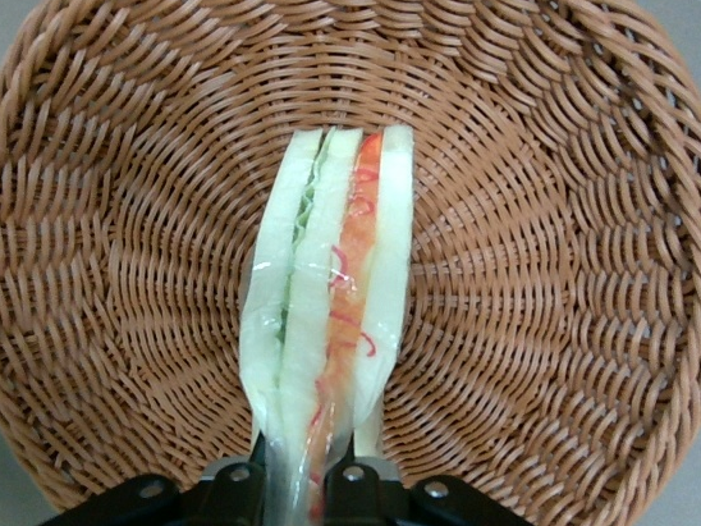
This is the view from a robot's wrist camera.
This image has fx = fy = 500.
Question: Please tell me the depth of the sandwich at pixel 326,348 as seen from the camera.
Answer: 5.6 inches

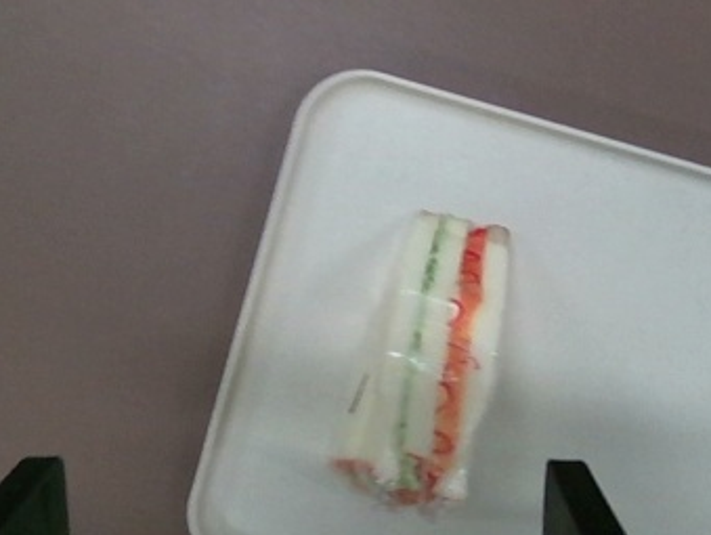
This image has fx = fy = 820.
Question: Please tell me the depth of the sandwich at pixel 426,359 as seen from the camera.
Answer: 14.0 inches

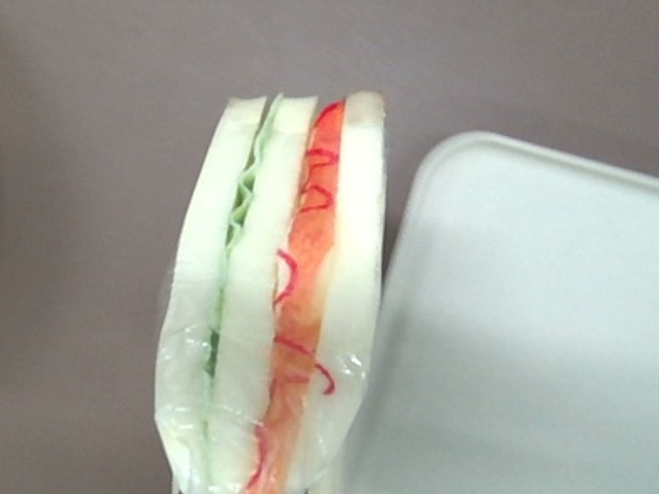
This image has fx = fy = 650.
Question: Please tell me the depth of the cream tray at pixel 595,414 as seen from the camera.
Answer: 14.4 inches

